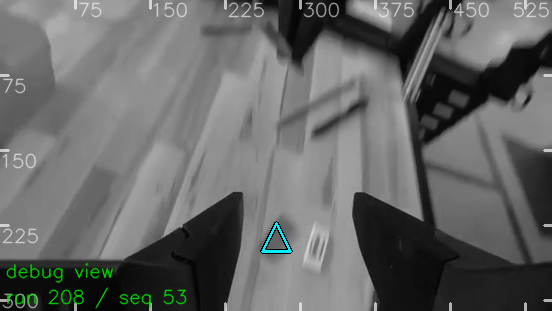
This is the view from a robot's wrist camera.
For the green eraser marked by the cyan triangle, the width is 23 mm.
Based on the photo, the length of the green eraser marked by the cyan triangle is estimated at 52 mm.
